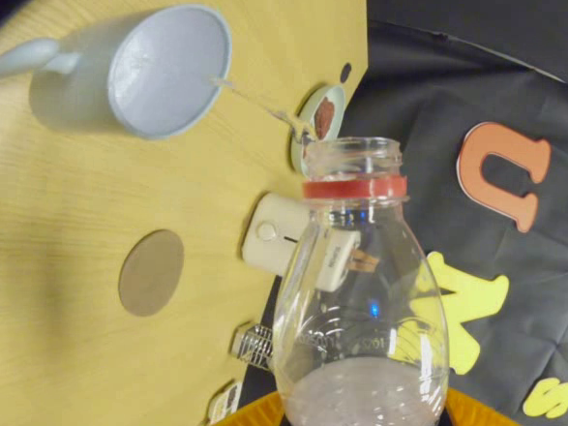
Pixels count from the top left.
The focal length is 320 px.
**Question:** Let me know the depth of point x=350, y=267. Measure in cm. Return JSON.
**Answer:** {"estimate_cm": 8.7}

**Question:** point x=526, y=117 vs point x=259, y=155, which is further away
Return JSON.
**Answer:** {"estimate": "point x=526, y=117"}

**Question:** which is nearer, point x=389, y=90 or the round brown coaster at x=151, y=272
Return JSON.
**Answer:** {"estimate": "round brown coaster at x=151, y=272"}

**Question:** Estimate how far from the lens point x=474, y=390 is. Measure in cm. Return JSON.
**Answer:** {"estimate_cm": 69.1}

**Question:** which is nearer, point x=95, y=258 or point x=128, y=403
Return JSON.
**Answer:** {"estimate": "point x=95, y=258"}

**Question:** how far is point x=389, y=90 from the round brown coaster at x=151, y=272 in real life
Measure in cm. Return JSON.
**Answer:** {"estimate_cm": 84.2}

